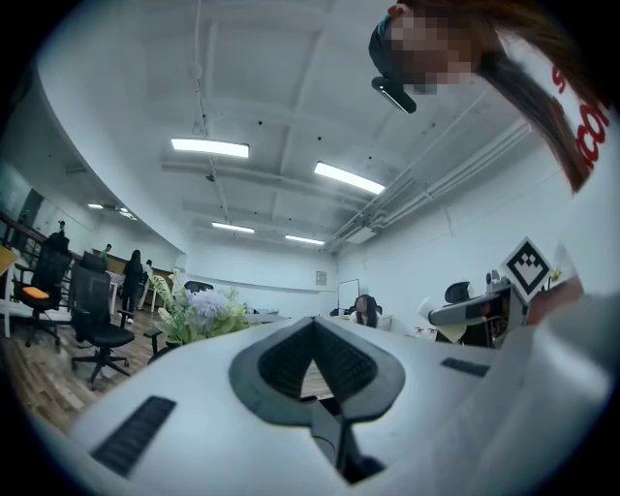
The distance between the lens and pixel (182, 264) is 3.99 meters.
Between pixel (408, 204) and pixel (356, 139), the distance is 1.55 meters.
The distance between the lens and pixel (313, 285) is 5.46 meters.
